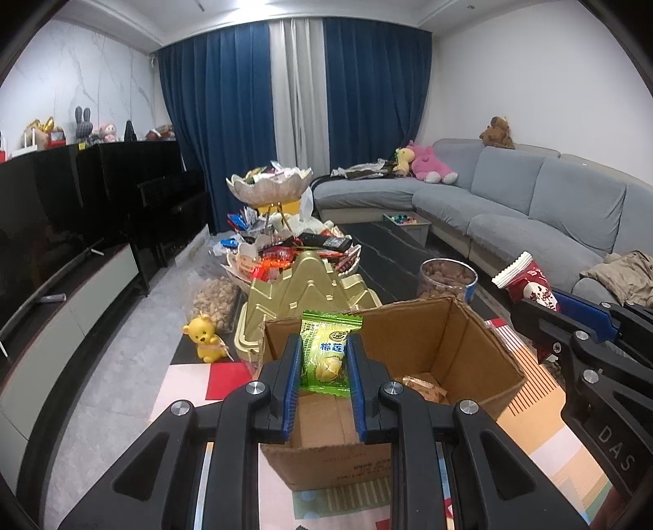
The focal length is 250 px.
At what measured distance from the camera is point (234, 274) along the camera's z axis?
433mm

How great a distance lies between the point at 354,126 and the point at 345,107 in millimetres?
223

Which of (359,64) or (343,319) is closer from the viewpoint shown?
(343,319)

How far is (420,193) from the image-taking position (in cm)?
170.6

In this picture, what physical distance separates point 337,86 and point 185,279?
100.68 inches

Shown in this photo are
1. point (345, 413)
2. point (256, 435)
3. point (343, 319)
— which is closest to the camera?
point (256, 435)

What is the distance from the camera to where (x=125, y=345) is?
98.5 cm

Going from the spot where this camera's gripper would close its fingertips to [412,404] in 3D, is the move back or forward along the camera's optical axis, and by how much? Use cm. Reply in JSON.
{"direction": "back", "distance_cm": 6.2}

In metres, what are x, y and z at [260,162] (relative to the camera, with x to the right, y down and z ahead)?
(-0.624, -1.140, 2.248)

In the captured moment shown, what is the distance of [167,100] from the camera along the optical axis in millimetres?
1779

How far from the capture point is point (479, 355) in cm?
23.3

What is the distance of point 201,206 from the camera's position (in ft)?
6.818

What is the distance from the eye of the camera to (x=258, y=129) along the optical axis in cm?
209.7

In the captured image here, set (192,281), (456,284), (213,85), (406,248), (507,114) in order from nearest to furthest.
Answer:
(456,284) < (192,281) < (406,248) < (507,114) < (213,85)

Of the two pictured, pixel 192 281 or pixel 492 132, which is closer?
pixel 192 281

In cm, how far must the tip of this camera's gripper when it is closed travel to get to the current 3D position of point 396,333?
18.4

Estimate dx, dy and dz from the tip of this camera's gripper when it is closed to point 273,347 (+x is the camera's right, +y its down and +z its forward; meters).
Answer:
(-0.056, 0.044, 0.139)

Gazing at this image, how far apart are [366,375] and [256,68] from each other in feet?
9.178

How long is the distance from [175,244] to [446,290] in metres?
2.332

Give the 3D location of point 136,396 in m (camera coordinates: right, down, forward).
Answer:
(-0.766, 0.487, 0.726)

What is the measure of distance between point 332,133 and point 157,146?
1732 millimetres

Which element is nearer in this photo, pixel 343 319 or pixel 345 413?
pixel 343 319

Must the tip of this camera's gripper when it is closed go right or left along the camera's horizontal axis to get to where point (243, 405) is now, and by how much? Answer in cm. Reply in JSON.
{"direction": "left", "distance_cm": 2.5}

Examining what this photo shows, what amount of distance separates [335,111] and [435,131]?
119.7cm

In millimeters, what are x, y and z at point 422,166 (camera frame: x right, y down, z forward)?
(931, -1041, 2078)

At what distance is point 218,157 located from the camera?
2.145m

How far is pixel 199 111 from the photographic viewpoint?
189.6cm
